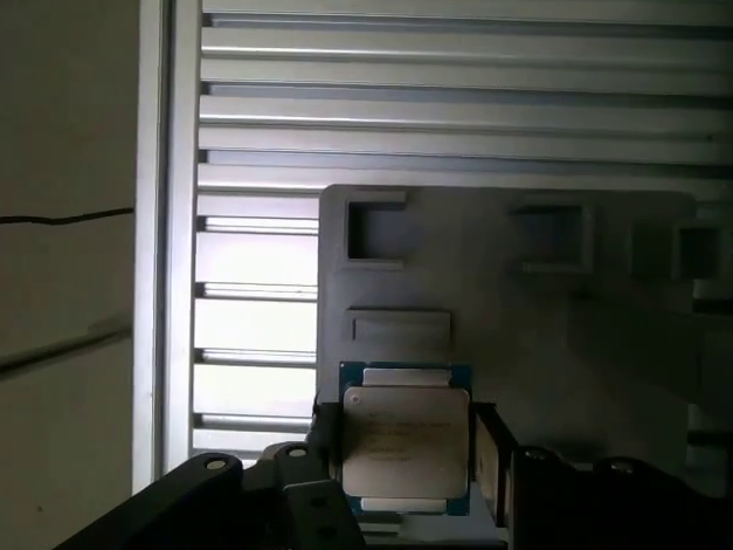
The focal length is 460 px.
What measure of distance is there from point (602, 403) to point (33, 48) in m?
1.392

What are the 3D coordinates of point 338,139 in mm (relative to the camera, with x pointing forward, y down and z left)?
(271, -79, 16)

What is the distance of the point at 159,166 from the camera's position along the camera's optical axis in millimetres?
274

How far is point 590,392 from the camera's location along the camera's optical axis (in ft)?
0.876

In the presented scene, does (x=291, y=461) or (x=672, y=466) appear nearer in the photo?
(x=291, y=461)

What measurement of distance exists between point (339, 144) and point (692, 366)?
0.667ft

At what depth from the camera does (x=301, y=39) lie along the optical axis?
0.887 ft

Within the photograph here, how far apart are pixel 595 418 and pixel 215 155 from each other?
27.3cm

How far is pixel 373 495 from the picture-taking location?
0.508ft

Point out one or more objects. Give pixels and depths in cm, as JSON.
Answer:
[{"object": "cpu", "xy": [407, 442], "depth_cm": 15.4}]

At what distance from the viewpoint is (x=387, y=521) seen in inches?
10.57

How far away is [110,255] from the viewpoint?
3.642ft

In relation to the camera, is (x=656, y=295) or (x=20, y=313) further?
(x=20, y=313)

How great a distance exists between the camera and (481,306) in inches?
10.48

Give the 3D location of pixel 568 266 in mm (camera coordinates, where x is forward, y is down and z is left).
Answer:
(230, -4, -101)

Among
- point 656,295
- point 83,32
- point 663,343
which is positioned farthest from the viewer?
point 83,32

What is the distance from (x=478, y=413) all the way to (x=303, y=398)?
0.151m

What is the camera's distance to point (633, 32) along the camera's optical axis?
0.872ft
